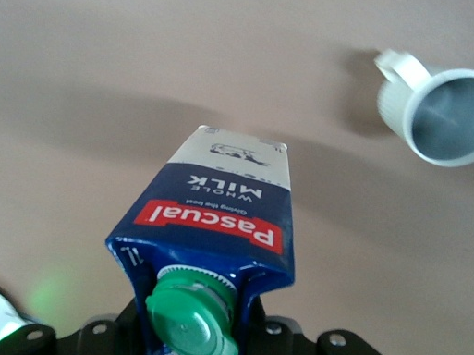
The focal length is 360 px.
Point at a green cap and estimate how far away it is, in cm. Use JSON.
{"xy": [192, 322], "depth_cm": 11.1}
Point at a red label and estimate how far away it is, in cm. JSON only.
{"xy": [205, 225], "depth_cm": 12.3}
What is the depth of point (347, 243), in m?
0.47
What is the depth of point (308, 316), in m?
0.53
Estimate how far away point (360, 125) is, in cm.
41.3
